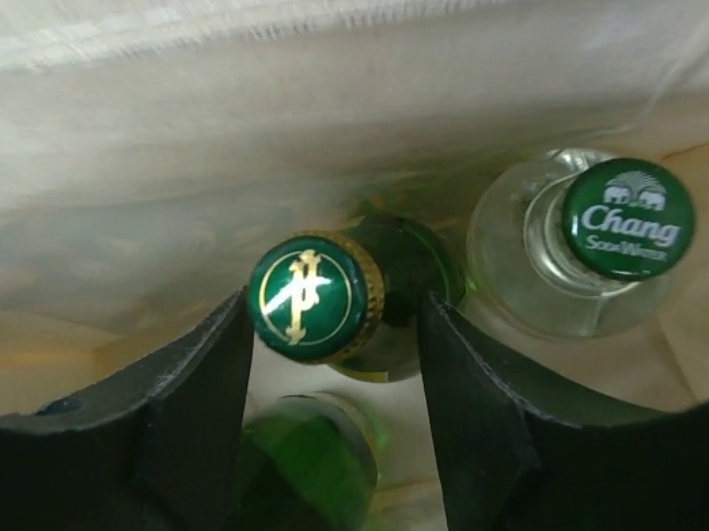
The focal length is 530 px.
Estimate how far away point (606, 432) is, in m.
0.043
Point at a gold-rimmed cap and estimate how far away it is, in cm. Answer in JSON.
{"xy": [313, 298], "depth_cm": 10.5}
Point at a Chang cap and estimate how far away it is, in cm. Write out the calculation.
Position in the image: (626, 219)
Endpoints: (628, 158), (628, 280)
Size in the image = 280 - 158 = 122 px
Real size: about 2.6 cm
Distance from the camera = focal length * real size / size in the image = 530 * 2.6 / 122 = 11.3 cm
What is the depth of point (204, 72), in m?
0.075
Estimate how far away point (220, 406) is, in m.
0.104
